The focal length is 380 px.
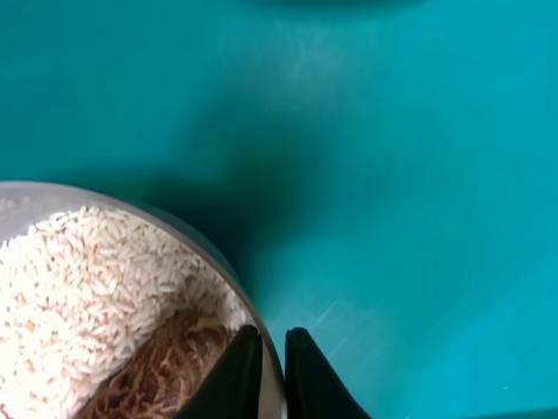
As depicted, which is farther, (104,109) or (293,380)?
(104,109)

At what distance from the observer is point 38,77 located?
122 millimetres

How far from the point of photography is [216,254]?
128 millimetres

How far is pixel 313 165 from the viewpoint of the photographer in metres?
0.13

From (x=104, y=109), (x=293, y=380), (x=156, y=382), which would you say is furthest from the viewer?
(x=104, y=109)

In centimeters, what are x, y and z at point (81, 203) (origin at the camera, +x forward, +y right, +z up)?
(11.2, -5.9, 0.2)

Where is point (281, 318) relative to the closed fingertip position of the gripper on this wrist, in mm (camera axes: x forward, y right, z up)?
(42, 3, -6)

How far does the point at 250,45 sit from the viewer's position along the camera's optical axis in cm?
12.2

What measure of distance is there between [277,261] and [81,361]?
6.8cm

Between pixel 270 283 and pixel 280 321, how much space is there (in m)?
0.01

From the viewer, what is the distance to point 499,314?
5.51 inches

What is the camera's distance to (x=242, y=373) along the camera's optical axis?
0.07 meters

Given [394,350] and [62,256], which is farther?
[394,350]

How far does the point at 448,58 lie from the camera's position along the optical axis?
12.4 centimetres

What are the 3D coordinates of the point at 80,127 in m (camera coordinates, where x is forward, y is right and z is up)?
(0.125, -0.066, 0.027)

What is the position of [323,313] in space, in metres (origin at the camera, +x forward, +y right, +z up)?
(0.138, 0.016, -0.038)

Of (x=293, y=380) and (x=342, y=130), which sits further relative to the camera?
(x=342, y=130)

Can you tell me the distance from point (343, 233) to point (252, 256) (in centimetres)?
3.3

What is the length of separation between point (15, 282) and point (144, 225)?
4.3cm

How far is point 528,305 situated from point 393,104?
0.09 metres

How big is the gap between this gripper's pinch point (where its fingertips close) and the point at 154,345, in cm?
3.7

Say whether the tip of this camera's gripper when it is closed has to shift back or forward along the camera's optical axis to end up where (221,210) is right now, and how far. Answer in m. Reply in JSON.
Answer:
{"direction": "forward", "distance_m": 0.035}

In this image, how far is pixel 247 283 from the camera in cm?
13.5

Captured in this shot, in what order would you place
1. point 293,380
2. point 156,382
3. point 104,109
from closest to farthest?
point 293,380, point 156,382, point 104,109

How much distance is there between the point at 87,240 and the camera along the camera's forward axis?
0.370 feet

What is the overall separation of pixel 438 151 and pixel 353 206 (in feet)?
0.11

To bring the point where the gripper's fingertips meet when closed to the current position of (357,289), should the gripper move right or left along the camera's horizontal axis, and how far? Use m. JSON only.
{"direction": "right", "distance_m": 0.030}
